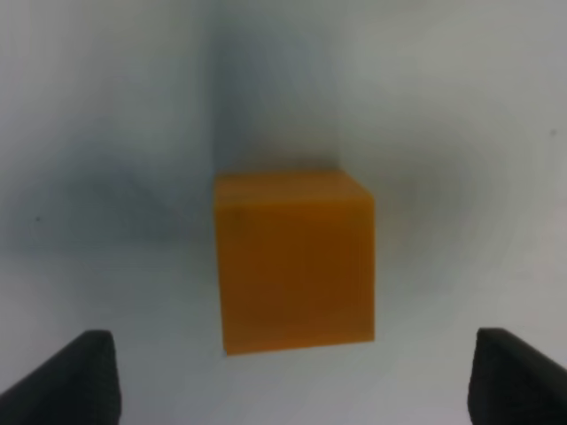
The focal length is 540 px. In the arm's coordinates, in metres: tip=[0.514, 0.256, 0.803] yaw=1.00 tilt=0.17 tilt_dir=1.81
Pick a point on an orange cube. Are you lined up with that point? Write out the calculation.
Orange cube: pixel (296, 230)
Where the gripper would land: (292, 310)
Gap right in the picture ≈ 0.001 m
Gap up in the picture ≈ 0.022 m
Picture right, in the arm's axes = (cos(yaw), sin(yaw)) = (cos(1.00), sin(1.00)) = (0.540, 0.841)
Picture up, in the arm's axes = (-sin(yaw), cos(yaw)) = (-0.841, 0.540)
Move = gap right × picture right + gap up × picture up = 0.001 × (0.540, 0.841) + 0.022 × (-0.841, 0.540) = (-0.018, 0.013) m
Target = tip + move = (0.514, 0.256) + (-0.018, 0.013) = (0.496, 0.269) m
Distance to move = √((-0.018)² + 0.013²) = 0.022 m
Lined up (within 0.02 m)? 0.022 ≥ 0.02, so no
